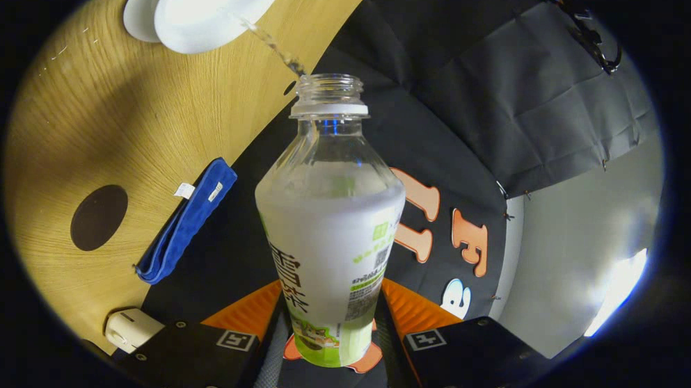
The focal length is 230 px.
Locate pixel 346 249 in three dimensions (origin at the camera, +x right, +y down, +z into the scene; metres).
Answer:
(0.000, 0.022, 0.076)

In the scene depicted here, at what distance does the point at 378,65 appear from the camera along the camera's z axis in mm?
666

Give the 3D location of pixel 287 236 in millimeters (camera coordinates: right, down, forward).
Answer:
(-21, 18, 77)

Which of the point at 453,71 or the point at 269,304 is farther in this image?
the point at 453,71

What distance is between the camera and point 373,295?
0.101 metres

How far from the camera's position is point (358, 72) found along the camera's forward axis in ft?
2.183

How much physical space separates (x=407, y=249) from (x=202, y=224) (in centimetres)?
55.6

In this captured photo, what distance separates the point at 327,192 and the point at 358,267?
1.39 inches

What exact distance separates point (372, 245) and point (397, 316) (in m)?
0.052

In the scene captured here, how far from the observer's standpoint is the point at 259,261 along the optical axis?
1.498ft

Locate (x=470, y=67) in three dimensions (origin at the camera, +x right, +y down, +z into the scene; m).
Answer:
(0.526, -0.569, 0.665)

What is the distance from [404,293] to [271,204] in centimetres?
9.6

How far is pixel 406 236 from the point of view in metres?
0.650

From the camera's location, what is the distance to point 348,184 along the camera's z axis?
0.075 m

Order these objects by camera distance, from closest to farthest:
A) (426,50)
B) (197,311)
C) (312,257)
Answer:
(312,257) < (197,311) < (426,50)

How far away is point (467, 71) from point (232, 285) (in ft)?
3.673

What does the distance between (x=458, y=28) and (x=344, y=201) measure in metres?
1.058

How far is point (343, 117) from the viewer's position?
0.081 metres

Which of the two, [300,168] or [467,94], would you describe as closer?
[300,168]

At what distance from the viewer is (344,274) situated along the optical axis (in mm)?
82

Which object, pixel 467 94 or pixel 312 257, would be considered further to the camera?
pixel 467 94

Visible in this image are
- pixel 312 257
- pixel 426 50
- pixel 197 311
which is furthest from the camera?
pixel 426 50

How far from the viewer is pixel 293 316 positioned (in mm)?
107
